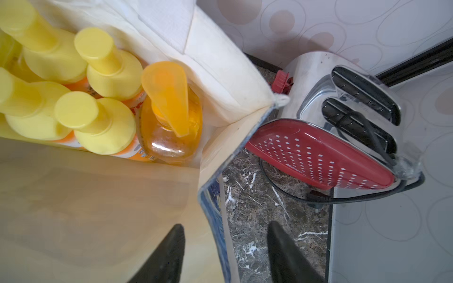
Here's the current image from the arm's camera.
1. Would a robot be mistaken if it reported that the red white-dotted toaster at column 318, row 151 appears right of the orange pump at column 171, row 117 in the camera image?
(1) yes
(2) no
(2)
2. After releasing the orange pump at column 171, row 117, which way in the camera image should the wrist move to get to the red white-dotted toaster at column 318, row 151, left or right?
(1) right
(2) left
(1)
3. By the rule that equal-sized things look smaller with distance, which of two equal-sized objects at these positions would seem largest, the red white-dotted toaster at column 318, row 151 or the orange pump at column 171, row 117?
(1) the orange pump
(2) the red white-dotted toaster
(1)
